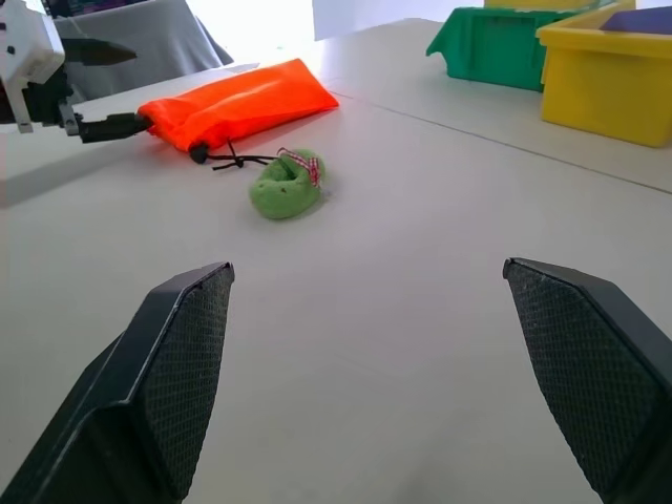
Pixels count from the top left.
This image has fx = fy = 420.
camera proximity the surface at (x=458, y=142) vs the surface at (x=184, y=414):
the surface at (x=184, y=414)
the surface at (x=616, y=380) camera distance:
63 millimetres
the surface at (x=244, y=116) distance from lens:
396 millimetres
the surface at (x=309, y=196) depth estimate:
288 millimetres
